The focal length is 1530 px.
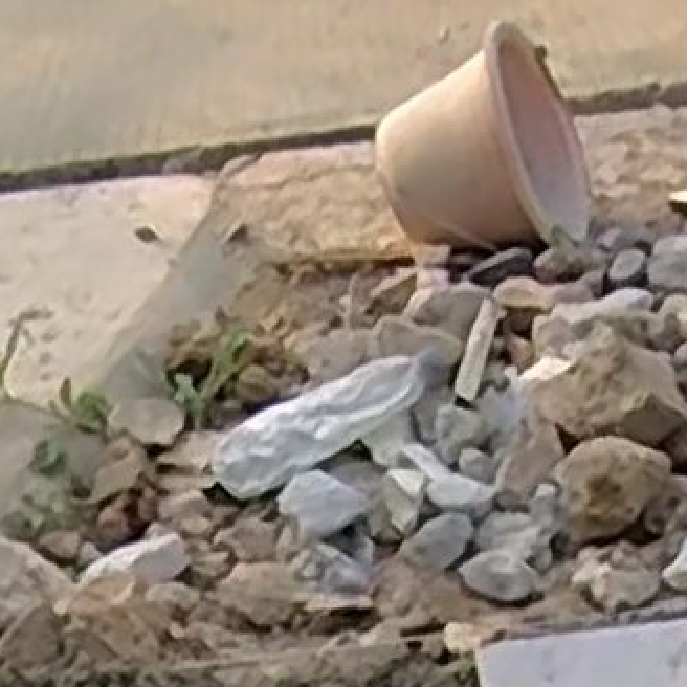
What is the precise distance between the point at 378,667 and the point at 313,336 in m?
0.511

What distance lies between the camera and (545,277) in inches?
57.79

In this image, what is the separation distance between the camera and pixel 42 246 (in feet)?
5.649

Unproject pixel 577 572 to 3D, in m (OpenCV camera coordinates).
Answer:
(0.174, 0.171, 1.135)

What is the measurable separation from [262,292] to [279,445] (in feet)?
1.027

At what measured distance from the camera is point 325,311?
1.575m

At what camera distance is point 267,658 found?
113.5 centimetres

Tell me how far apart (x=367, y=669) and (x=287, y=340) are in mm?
528

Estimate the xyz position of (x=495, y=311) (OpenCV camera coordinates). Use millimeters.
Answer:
(141, -30, 1430)

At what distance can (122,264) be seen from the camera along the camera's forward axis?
164.9 centimetres

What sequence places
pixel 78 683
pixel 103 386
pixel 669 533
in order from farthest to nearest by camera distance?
pixel 103 386 → pixel 669 533 → pixel 78 683

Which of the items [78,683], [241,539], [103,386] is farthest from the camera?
[103,386]

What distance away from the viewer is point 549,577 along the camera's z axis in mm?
1153

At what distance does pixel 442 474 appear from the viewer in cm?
126.3

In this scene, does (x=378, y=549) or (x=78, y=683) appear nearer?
(x=78, y=683)

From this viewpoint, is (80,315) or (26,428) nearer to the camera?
(26,428)

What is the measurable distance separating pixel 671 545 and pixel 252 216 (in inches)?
29.00

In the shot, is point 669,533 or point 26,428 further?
point 26,428

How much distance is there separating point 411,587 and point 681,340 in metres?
0.340

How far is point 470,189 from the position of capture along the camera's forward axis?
4.987 ft

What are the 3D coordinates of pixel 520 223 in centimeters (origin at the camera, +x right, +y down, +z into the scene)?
(17.2, -11.7, 150.0)

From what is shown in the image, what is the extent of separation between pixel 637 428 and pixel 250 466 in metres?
0.346

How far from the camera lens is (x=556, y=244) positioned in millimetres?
1498
